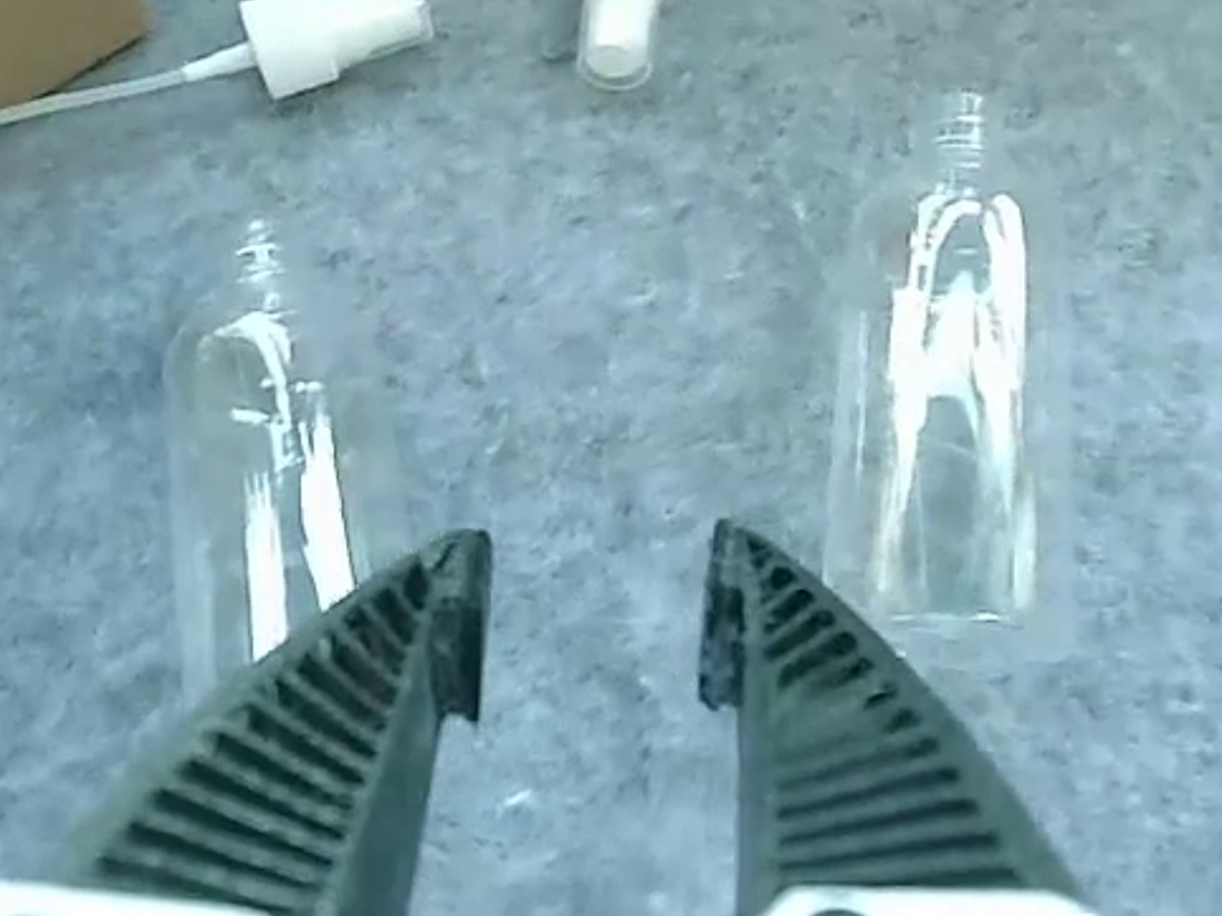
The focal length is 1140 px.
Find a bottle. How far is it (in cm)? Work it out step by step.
Pixel: (284, 471)
Edge pixels: (172, 464), (391, 444)
Span in the image = √((391 - 172)² + (464 - 444)²) = 220 px
Real span ≈ 4.6 cm
Depth = focal length × real span / span in the image = 1140 × 4.6 / 220 = 23.8 cm
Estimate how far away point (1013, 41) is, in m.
0.266
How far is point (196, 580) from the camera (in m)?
0.228
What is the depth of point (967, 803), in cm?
8.7
